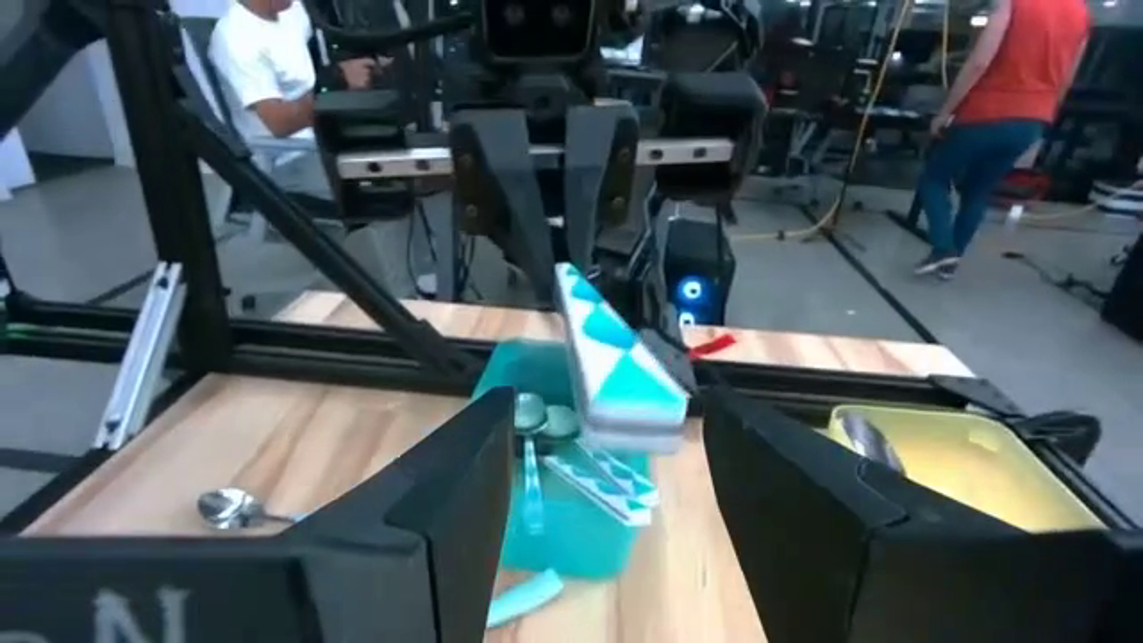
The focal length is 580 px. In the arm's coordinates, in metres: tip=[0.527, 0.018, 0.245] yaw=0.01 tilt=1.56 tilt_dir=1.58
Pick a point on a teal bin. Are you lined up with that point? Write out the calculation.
Teal bin: at (581, 547)
Spot straight below the gripper: (624, 415)
Error right in the image ≈ 0.013 m, after correcting for the viewing angle (in raw pixels, the point is left of the landing spot)
Error up in the image ≈ 0.176 m, after correcting for the viewing angle (in raw pixels, the point is below the landing spot)
Image right, in the arm's axes = (cos(yaw), sin(yaw)) = (cos(0.01), sin(0.01)) = (1.000, 0.010)
Image up, in the arm's axes = (-sin(yaw), cos(yaw)) = (-0.010, 1.000)
Move = error right × image right + error up × image up = 0.013 × (1.000, 0.010) + 0.176 × (-0.010, 1.000) = (0.011, 0.176) m
Target = tip + move = (0.527, 0.018) + (0.011, 0.176) = (0.538, 0.194) m
Distance to move = √(0.011² + 0.176²) = 0.176 m
Lined up (within 0.02 m)? 0.176 ≥ 0.02, so no
